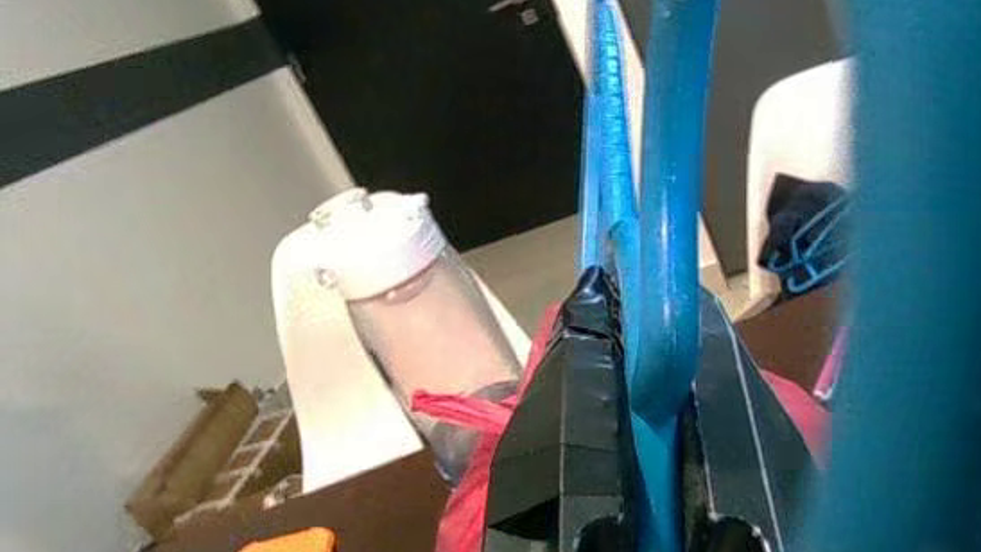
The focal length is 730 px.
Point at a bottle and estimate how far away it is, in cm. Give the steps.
Pixel: (424, 321)
Edge pixels: (371, 355), (477, 288)
Span in pixels = √((477 − 371)² + (355 − 288)²) = 125 px
True span ≈ 7.2 cm
Depth = focal length × true span ÷ span in pixels = 730 × 7.2 ÷ 125 = 42.0 cm
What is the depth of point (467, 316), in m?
0.425
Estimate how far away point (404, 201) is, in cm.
43.4
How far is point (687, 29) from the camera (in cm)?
7.0
